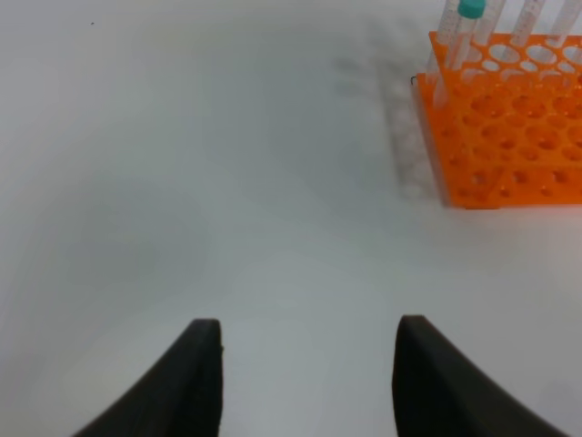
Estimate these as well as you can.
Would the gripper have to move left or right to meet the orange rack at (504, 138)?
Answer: right
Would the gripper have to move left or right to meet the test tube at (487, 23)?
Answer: right
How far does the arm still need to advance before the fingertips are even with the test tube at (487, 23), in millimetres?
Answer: approx. 333 millimetres
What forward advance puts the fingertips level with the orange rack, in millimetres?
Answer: approx. 281 millimetres
